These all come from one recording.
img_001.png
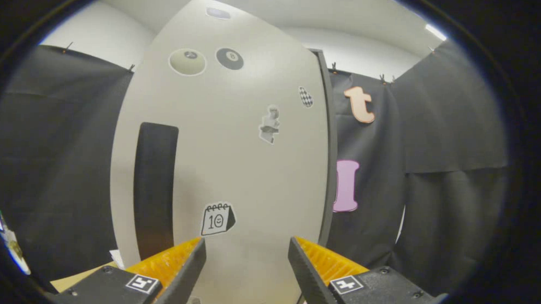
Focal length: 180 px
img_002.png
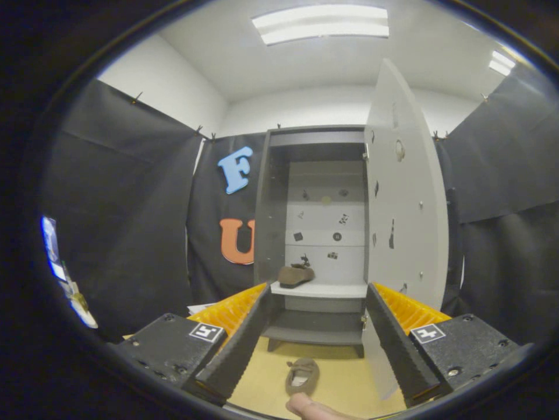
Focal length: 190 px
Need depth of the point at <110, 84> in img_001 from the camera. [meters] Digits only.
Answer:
0.762
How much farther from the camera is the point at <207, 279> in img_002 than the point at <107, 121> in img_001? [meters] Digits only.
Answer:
0.332
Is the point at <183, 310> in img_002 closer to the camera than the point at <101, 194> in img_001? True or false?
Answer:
false
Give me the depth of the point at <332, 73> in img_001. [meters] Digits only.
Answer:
1.039
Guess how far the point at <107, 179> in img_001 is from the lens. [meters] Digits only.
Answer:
0.736
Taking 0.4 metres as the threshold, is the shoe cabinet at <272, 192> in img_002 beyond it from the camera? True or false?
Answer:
true
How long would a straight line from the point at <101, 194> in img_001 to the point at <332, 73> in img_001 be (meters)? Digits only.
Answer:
1.684
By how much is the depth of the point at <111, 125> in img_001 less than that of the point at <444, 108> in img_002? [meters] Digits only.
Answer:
0.373
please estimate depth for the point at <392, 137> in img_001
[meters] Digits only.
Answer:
0.928
